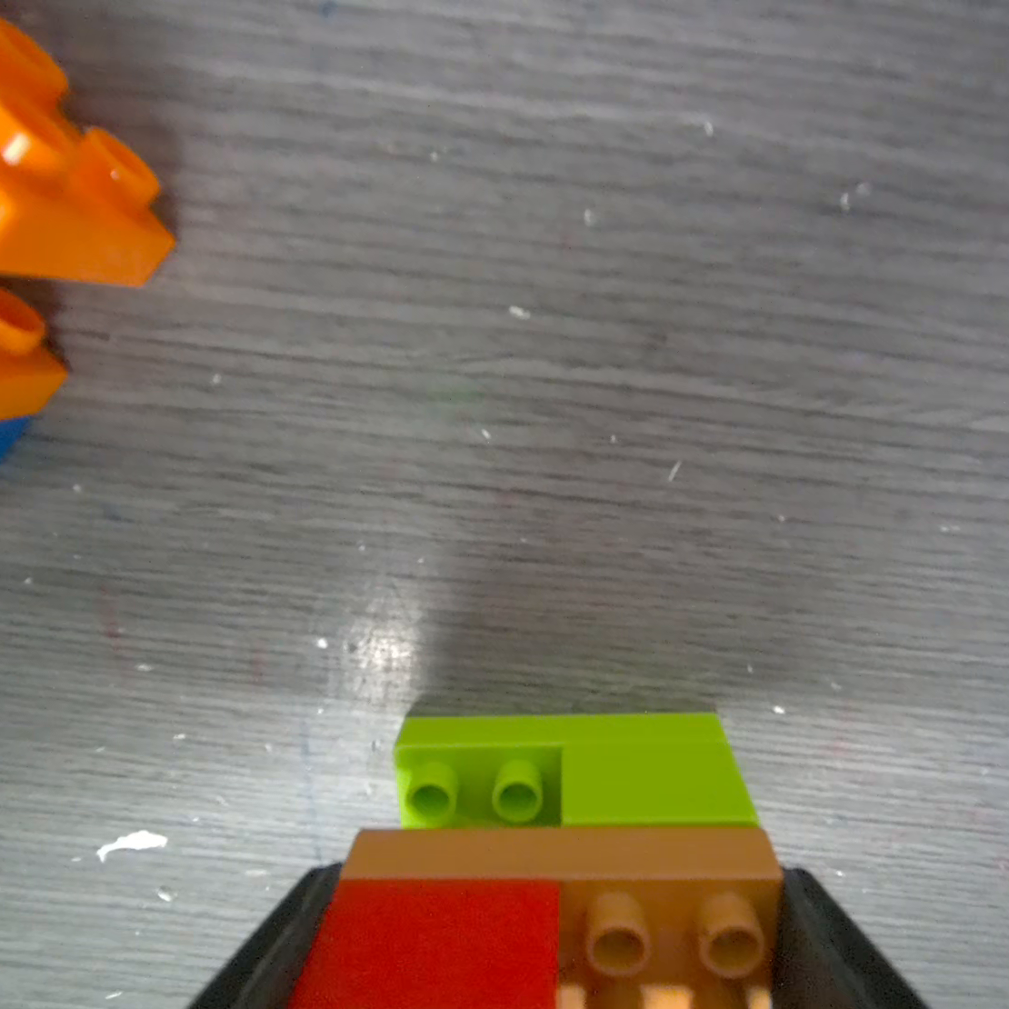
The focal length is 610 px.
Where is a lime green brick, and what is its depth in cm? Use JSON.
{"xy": [483, 770], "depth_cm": 10.7}
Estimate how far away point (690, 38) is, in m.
0.09
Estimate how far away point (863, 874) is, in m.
0.13
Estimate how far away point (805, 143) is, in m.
0.09
